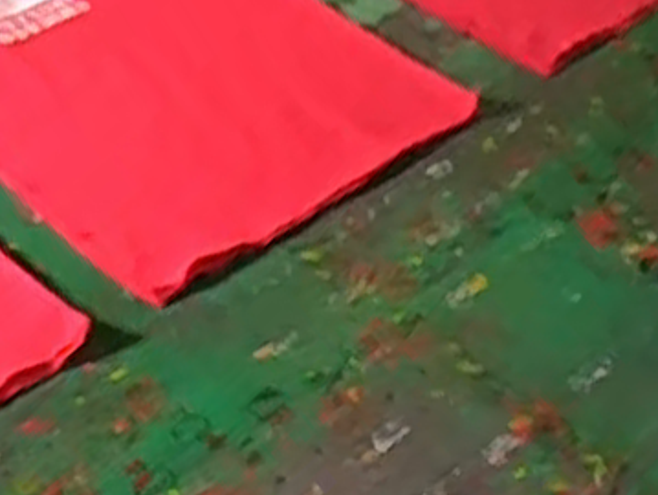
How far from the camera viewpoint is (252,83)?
99.1 centimetres

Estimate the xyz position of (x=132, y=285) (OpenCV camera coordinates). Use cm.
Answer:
(-12.5, 2.4, 84.3)

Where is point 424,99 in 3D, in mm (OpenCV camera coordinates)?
(70, -107, 964)

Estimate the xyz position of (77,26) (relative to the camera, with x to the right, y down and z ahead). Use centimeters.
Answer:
(-19.7, -17.3, 104.4)

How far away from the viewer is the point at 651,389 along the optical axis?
0.776 m

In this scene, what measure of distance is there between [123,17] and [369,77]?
0.694 feet

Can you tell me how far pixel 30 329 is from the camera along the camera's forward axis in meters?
0.815

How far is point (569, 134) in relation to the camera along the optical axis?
37.05 inches

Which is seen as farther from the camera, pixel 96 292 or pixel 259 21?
pixel 259 21

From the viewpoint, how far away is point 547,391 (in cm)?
79.4

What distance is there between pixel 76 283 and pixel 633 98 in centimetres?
42.6

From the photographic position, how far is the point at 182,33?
103.6 centimetres

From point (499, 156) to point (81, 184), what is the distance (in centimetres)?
29.3

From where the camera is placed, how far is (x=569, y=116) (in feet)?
3.121

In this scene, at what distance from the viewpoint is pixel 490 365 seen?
31.79 inches

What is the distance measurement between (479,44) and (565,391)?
0.343 meters

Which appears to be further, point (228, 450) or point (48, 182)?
point (48, 182)

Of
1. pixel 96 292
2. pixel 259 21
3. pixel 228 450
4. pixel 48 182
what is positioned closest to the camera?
pixel 228 450

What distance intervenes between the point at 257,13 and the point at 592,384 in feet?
1.406

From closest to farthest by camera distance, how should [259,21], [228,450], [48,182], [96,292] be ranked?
[228,450] → [96,292] → [48,182] → [259,21]

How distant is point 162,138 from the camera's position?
3.121ft

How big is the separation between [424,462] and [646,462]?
0.407 feet
